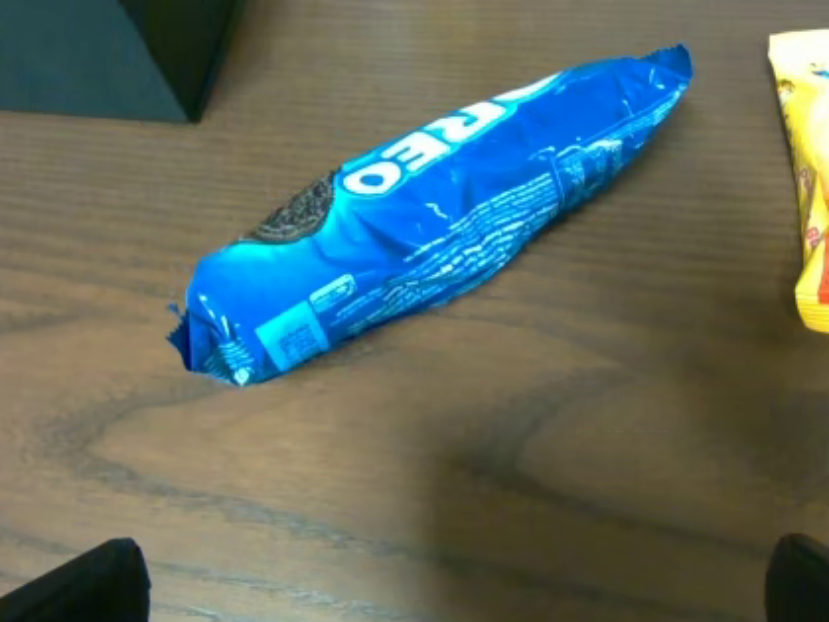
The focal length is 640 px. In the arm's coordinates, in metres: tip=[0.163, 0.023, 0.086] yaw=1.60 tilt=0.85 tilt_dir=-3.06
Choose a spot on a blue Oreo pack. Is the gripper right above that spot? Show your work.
Blue Oreo pack: at (395, 235)
Spot straight below the gripper: (466, 612)
Gap right in the picture ≈ -0.020 m
Gap up in the picture ≈ 0.104 m
Picture right, in the arm's axes = (cos(yaw), sin(yaw)) = (cos(1.60), sin(1.60)) = (-0.029, 1.000)
Picture up, in the arm's axes = (-sin(yaw), cos(yaw)) = (-1.000, -0.029)
Move = gap right * picture right + gap up * picture up = -0.020 * (-0.029, 1.000) + 0.104 * (-1.000, -0.029) = (-0.103, -0.023) m
Target = tip + move = (0.163, 0.023) + (-0.103, -0.023) = (0.060, 0.000) m
Length of the move = sqrt((-0.103)^2 + (-0.023)^2) = 0.106 m
Lined up (within 0.02 m)? 0.106 >= 0.02, so no
